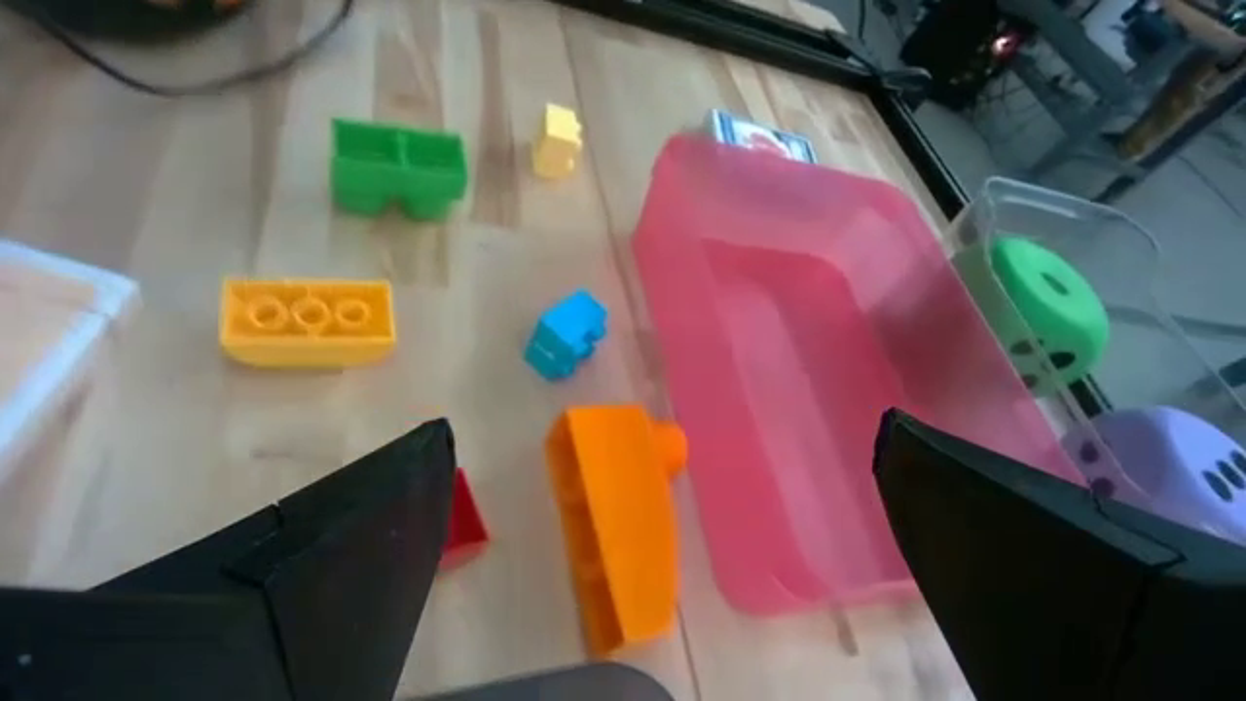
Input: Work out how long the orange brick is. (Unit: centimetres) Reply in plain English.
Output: Roughly 9.2 cm.
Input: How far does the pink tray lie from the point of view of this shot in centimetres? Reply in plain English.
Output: Estimated at 38.3 cm.
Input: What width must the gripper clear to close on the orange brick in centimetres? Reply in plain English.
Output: Probably around 4.7 cm.
